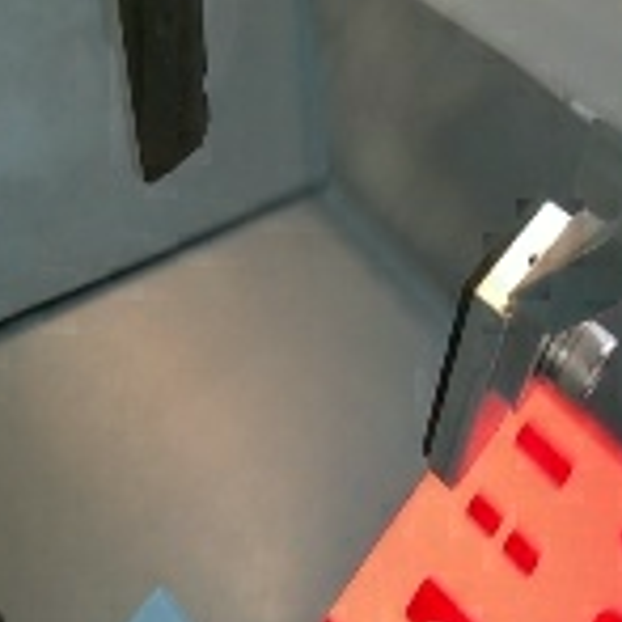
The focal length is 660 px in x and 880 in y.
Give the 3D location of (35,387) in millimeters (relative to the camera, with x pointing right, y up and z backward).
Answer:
(-165, -34, -384)

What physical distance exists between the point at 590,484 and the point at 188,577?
0.253m

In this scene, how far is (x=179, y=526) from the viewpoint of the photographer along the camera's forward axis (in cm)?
36.2

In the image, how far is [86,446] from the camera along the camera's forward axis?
372 mm

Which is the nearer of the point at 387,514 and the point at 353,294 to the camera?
the point at 387,514

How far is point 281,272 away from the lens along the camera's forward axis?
0.524m

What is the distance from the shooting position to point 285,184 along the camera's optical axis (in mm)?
581

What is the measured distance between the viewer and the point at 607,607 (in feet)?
1.192

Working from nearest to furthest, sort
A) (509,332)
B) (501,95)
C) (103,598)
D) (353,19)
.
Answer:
(509,332) < (103,598) < (501,95) < (353,19)

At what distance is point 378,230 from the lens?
59.9cm

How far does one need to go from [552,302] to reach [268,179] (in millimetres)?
476

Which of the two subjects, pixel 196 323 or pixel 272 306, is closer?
pixel 196 323

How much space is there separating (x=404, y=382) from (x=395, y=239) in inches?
5.14

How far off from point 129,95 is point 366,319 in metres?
0.387

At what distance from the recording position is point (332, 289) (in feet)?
1.750

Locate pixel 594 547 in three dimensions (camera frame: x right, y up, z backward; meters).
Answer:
(0.165, -0.104, -0.386)

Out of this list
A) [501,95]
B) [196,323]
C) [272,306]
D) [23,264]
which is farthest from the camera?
[501,95]

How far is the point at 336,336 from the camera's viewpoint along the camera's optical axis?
501 mm

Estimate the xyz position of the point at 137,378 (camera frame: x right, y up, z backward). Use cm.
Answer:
(-11.1, -3.2, -41.4)

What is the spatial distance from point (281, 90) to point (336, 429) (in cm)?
24.8

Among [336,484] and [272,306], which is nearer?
[336,484]

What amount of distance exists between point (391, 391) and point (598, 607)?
17.8 centimetres

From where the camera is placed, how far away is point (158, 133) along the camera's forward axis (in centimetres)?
15.9
